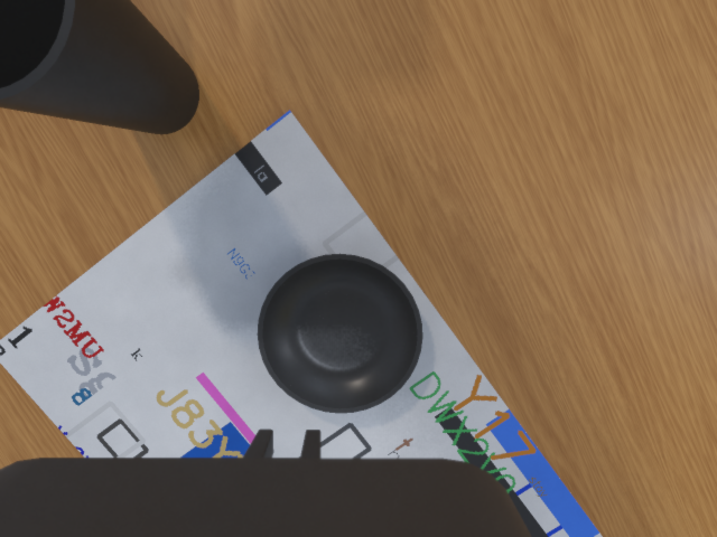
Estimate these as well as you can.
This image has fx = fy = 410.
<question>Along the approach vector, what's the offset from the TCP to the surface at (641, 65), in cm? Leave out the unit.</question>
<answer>11.0</answer>
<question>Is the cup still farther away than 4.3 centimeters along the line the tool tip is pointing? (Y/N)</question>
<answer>N.</answer>
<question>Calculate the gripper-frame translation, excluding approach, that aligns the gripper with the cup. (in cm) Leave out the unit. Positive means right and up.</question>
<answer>[-6.5, 12.4]</answer>
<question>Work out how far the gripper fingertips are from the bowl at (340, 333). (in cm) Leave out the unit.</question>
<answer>11.1</answer>
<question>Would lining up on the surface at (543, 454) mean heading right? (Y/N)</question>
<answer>Y.</answer>
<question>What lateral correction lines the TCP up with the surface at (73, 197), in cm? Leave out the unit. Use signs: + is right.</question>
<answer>-14.4</answer>
